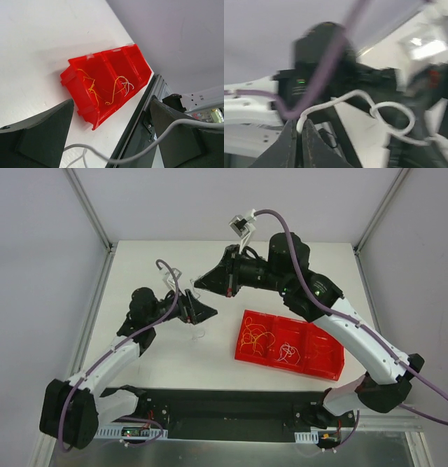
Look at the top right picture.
- 3D distance between the point at (381, 112) and the point at (246, 81): 0.57 m.
- the white clip at (430, 41) to the point at (301, 82) dist: 0.15 m.
- the point at (399, 95) to the point at (334, 83) straight line: 0.07 m.
- the point at (334, 83) range from camera: 0.31 m.
